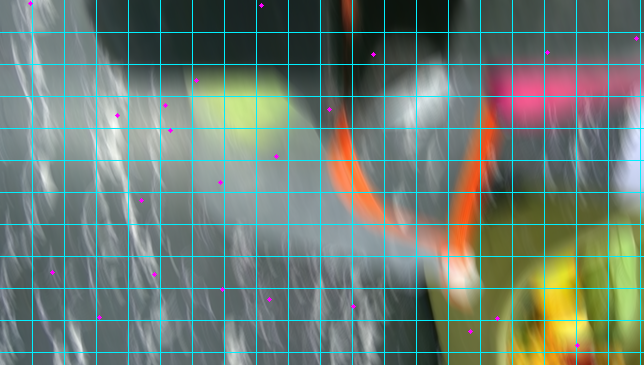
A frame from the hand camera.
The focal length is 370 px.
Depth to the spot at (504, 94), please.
Looks like 12.1 cm.
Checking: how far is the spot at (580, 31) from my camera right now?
I'd estimate 3.1 cm.
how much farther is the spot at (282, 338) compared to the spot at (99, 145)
About 10.5 cm.
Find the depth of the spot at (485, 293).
It's about 36.2 cm away.
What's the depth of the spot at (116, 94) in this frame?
The spot at (116, 94) sits about 33.8 cm away.
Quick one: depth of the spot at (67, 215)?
Depth: 34.6 cm.
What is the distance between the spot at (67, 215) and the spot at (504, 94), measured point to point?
approx 37.8 cm
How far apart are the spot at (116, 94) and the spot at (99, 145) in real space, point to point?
It's about 5.0 cm.
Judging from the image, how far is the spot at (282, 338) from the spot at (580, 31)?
About 46.7 cm apart.
